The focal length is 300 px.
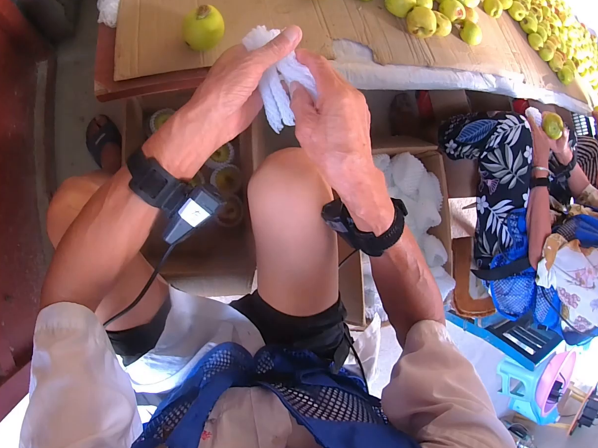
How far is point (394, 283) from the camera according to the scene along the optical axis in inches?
13.83

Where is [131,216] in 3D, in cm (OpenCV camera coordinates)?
(-15.4, -0.5, 25.1)

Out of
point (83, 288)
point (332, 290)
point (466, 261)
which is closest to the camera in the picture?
point (83, 288)

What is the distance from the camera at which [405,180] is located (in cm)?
63.9

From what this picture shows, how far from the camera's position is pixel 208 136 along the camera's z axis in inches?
10.33

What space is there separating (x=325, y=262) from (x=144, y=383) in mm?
352

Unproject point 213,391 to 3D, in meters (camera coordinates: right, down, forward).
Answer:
(-0.078, 0.167, 0.256)

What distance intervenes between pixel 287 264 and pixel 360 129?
190 millimetres

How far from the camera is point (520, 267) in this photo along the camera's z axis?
1.931 ft

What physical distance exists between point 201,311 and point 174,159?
311mm

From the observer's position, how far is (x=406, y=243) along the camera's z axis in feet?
1.072

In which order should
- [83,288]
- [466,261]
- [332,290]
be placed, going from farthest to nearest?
[466,261]
[332,290]
[83,288]

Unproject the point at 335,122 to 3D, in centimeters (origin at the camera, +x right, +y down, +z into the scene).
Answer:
(3.6, -9.3, 26.8)

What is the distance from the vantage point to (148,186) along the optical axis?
0.246 meters

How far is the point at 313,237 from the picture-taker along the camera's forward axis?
37.1 centimetres

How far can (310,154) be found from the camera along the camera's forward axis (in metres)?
0.290

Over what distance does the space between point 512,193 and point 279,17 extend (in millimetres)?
612

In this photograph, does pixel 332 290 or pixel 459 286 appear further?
pixel 459 286

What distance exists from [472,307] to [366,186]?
0.700 m

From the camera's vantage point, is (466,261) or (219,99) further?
(466,261)

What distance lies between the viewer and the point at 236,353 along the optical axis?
422 millimetres

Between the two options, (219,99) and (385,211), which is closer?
(219,99)

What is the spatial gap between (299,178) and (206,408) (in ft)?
0.870
